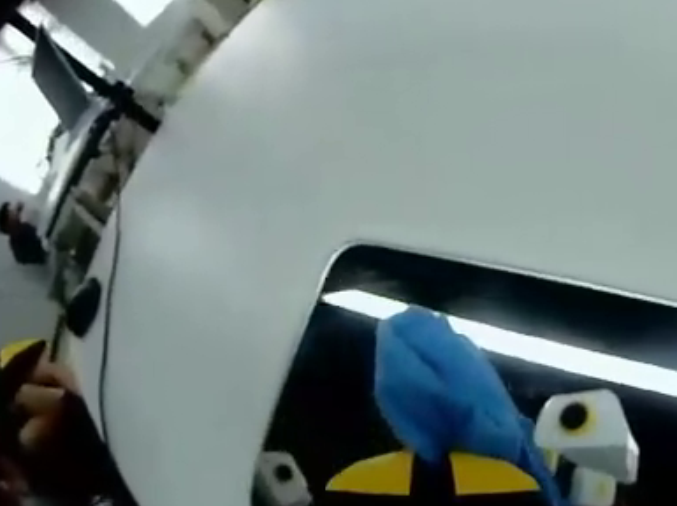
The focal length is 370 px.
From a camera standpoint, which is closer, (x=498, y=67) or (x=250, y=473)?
(x=250, y=473)

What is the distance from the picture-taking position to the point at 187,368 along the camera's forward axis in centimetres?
24.5

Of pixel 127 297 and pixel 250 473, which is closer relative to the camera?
pixel 250 473

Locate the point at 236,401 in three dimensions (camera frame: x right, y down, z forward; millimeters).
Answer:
(-64, 86, 203)

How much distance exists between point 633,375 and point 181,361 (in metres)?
0.275

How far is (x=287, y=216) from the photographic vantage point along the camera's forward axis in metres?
0.241

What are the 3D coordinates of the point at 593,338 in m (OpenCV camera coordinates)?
(0.090, 0.030, 0.107)

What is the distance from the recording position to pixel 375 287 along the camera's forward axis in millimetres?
173

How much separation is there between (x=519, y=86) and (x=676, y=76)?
0.321ft

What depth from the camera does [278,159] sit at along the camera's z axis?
28.1cm

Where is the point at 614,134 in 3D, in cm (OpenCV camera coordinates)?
(12.9, -6.2, 13.7)

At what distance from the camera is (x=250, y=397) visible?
197 millimetres

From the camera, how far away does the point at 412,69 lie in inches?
9.48

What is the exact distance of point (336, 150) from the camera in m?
0.243

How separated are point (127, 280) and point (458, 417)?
1.315ft

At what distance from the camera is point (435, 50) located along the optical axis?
23.9cm

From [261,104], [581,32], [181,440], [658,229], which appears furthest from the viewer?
[261,104]

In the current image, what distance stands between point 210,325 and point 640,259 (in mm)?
253

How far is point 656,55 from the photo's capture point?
0.136 m

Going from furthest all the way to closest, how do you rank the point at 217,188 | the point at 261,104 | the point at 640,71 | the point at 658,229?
the point at 261,104 → the point at 217,188 → the point at 640,71 → the point at 658,229

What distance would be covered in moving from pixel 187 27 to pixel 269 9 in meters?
4.460

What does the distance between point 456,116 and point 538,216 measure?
85 mm
